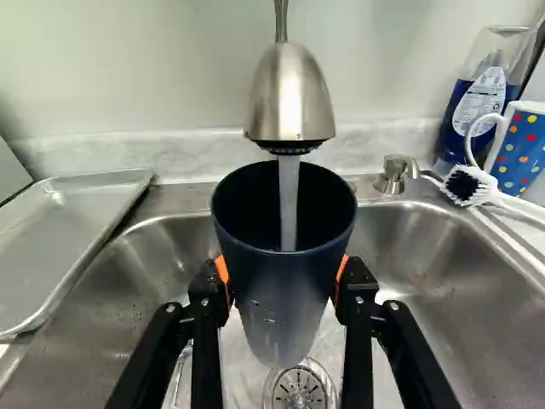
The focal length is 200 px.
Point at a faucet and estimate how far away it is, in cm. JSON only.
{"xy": [398, 165], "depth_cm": 34.4}
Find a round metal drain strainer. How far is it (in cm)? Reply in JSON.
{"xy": [301, 387], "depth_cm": 31.9}
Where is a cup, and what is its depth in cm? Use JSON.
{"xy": [512, 165], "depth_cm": 30.0}
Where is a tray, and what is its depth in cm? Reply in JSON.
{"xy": [55, 226], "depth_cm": 31.8}
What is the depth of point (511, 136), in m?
0.29
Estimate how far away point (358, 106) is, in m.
0.40
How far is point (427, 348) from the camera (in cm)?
9.6
